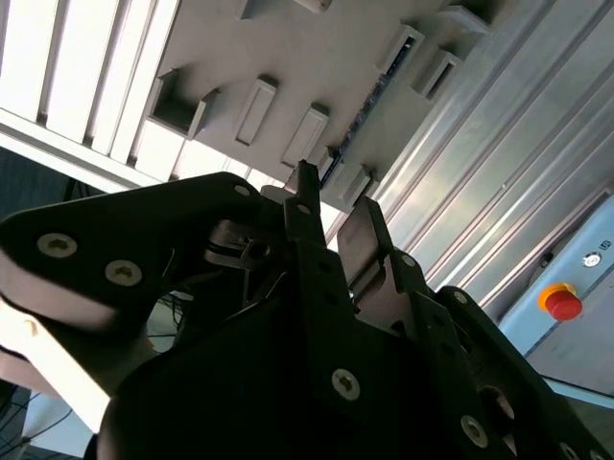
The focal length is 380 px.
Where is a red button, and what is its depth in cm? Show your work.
Position in the image: (563, 306)
Edges: (552, 316), (573, 295)
Apparent span = √((573 − 552)² + (316 − 295)²) = 30 px
Physical span ≈ 2.7 cm
Depth = focal length × physical span / apparent span = 380 × 2.7 / 30 = 34.2 cm
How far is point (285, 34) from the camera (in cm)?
28.4
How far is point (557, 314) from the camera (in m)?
0.36
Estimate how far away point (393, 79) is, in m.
0.30
